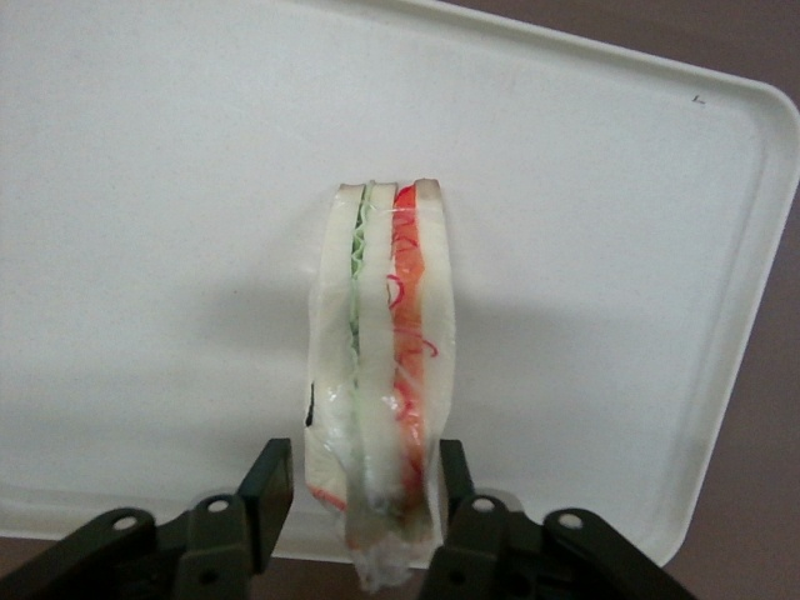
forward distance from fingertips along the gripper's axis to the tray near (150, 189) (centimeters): 6.3
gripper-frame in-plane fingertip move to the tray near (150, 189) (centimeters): 9.7 to the left, 9.4 up
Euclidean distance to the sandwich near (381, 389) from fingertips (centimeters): 2.7
